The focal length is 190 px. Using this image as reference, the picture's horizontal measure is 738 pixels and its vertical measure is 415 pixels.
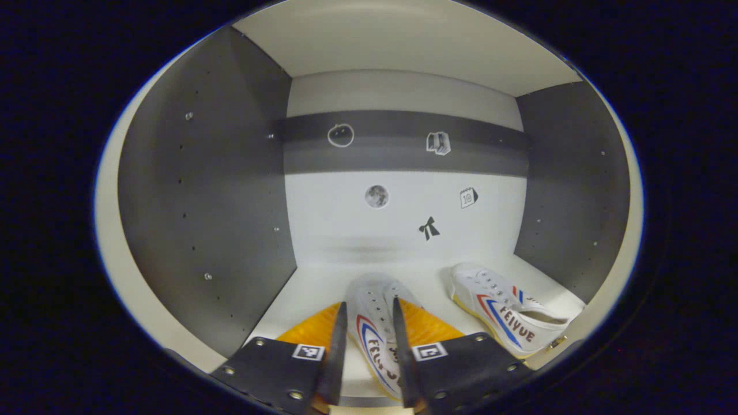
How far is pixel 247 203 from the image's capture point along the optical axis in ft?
0.663

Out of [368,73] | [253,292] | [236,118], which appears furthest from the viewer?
[368,73]

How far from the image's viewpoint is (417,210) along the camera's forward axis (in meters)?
0.336

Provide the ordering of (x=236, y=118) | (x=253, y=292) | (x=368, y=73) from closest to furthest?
(x=236, y=118) < (x=253, y=292) < (x=368, y=73)

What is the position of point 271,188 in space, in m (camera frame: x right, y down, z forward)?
(-0.157, -0.038, 0.268)

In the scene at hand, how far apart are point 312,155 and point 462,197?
299 millimetres

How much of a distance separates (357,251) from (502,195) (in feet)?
1.141

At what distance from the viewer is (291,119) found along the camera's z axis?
28.1 cm

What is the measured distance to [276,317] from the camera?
0.201 m

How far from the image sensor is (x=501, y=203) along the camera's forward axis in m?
0.339

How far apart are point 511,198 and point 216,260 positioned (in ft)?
1.772

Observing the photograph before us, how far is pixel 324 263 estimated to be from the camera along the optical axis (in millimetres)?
361

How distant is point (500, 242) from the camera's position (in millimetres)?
366

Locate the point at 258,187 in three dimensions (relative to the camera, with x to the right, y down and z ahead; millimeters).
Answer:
(-157, -35, 226)

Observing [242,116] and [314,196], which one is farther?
[314,196]

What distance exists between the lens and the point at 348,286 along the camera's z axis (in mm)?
298

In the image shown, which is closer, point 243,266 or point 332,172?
point 243,266

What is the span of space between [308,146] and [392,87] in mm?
200

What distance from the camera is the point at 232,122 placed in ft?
0.479

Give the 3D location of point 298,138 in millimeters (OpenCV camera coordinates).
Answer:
(-127, -145, 292)

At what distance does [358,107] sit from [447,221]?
0.298 meters

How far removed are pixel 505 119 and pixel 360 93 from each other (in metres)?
0.329

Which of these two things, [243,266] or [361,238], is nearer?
[243,266]
